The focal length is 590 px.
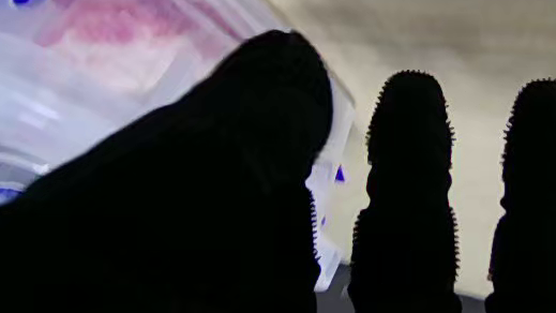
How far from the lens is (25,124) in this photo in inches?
6.62

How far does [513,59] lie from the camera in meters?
0.17

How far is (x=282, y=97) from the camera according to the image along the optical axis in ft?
0.29

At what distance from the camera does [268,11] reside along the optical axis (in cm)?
19.4

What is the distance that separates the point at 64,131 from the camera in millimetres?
170

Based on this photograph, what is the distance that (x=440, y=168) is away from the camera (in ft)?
0.40

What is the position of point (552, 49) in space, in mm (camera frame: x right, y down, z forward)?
(78, -30, 156)

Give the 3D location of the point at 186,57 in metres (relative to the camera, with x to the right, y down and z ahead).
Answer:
(-0.028, -0.032, 0.187)

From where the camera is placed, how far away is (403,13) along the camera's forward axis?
6.67 inches

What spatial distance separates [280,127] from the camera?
84 millimetres

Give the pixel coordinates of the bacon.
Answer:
[118,21]

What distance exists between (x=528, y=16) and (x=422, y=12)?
30 mm
